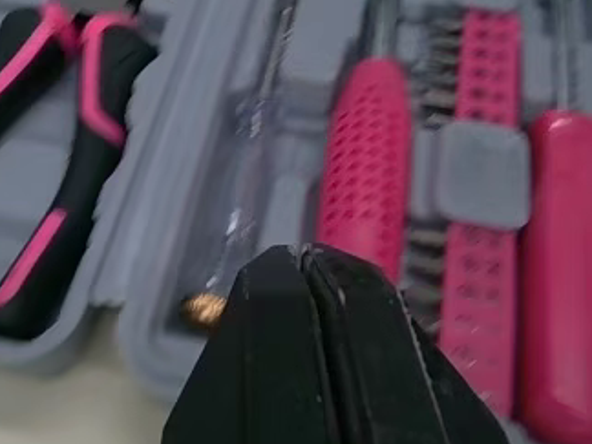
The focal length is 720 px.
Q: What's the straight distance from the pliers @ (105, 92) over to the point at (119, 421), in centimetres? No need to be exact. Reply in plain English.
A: Between the pliers @ (105, 92) and the point at (119, 421), the distance is 9 centimetres.
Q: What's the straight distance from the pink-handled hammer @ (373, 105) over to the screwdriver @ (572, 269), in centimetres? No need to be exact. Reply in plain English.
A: Between the pink-handled hammer @ (373, 105) and the screwdriver @ (572, 269), the distance is 7 centimetres.
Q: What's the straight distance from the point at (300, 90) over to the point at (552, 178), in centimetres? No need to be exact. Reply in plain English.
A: Between the point at (300, 90) and the point at (552, 178), the distance is 7 centimetres.
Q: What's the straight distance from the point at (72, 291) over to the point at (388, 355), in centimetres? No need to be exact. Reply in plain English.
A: Between the point at (72, 291) and the point at (388, 355), the distance is 12 centimetres.
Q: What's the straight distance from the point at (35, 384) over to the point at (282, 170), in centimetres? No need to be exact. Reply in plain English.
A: Between the point at (35, 384) and the point at (282, 170), the distance is 8 centimetres.
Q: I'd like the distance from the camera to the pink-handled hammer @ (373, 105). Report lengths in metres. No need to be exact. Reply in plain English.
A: The z-distance from the camera to the pink-handled hammer @ (373, 105) is 0.20 metres.
